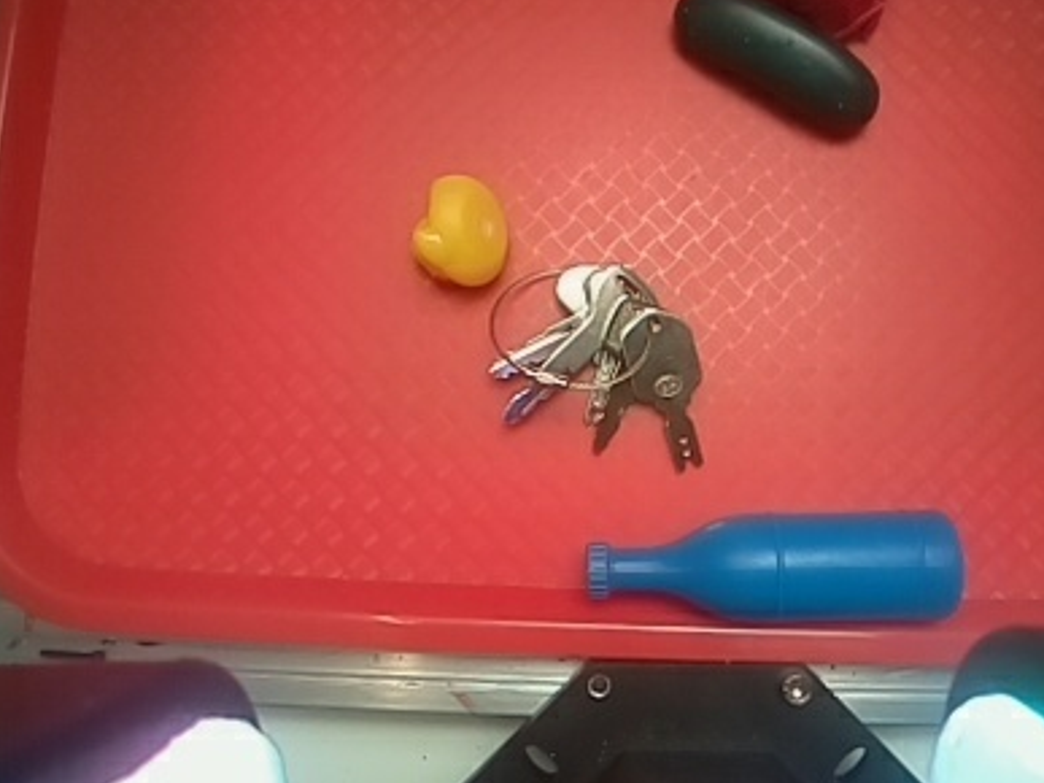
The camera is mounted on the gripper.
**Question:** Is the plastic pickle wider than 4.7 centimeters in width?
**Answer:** No.

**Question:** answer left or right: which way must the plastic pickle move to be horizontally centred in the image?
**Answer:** Left.

